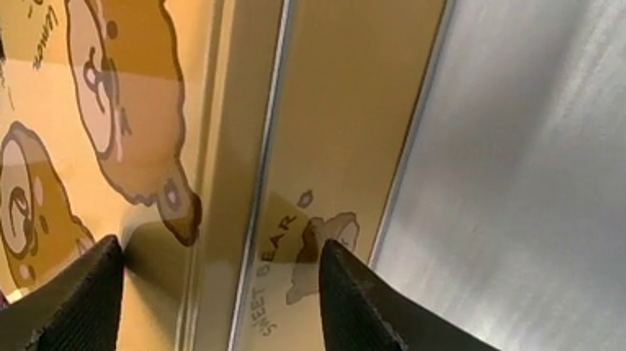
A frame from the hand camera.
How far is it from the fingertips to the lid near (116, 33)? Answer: 0.06 metres
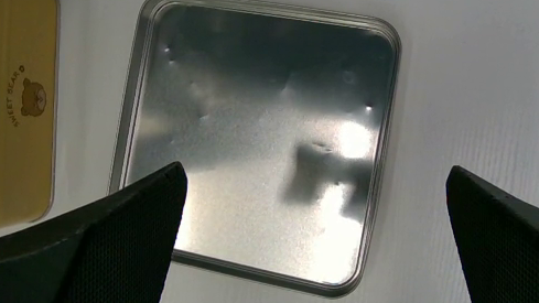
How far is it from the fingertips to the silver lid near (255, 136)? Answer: 0.16 metres
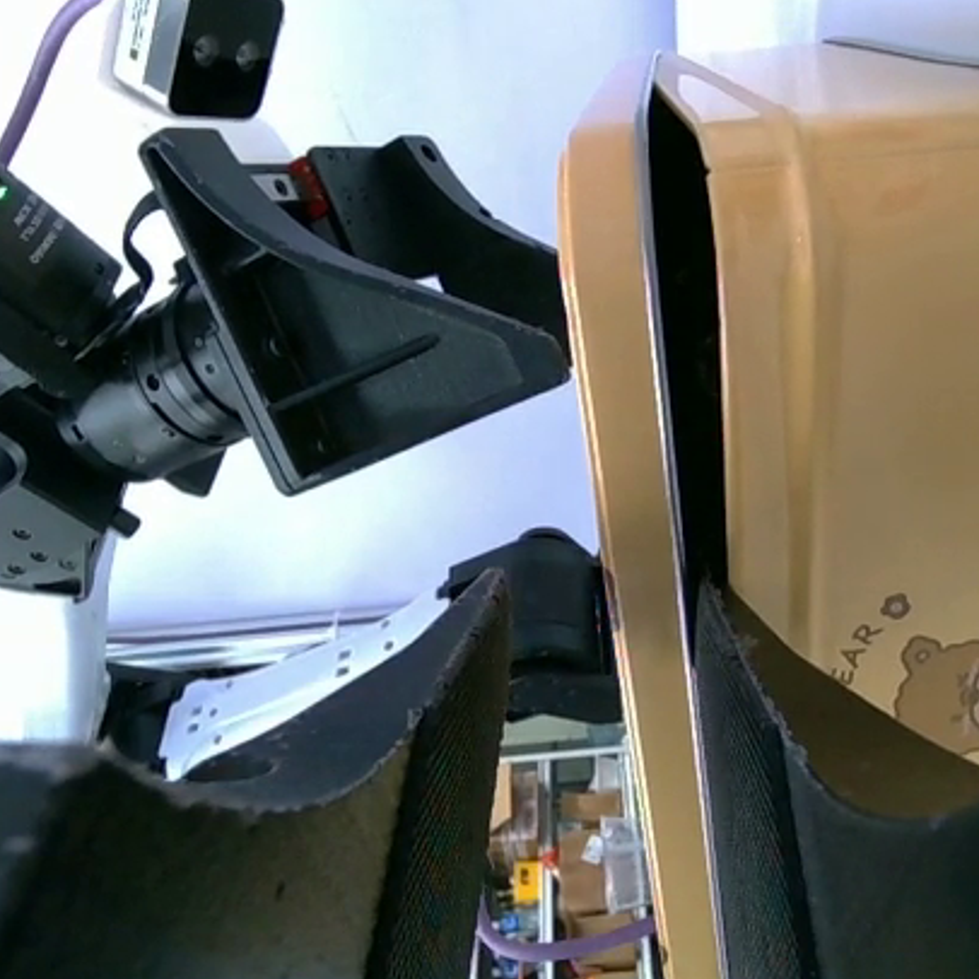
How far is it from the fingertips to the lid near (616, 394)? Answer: 0.04 metres
